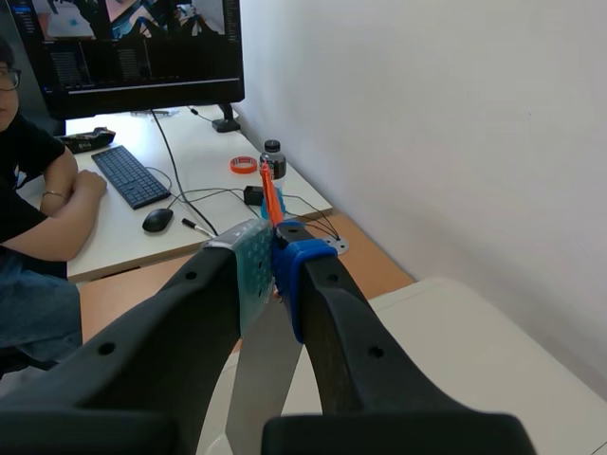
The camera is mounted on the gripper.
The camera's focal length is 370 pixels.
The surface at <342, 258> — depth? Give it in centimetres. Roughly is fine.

94 centimetres

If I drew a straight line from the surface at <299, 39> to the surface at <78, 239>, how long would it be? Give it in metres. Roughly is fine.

0.81 metres

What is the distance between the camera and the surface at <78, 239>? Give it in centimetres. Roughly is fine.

90 centimetres

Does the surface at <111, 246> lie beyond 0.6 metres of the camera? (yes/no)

yes

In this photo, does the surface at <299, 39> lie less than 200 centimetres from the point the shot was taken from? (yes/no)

yes

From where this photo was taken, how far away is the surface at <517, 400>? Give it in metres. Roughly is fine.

0.43 metres

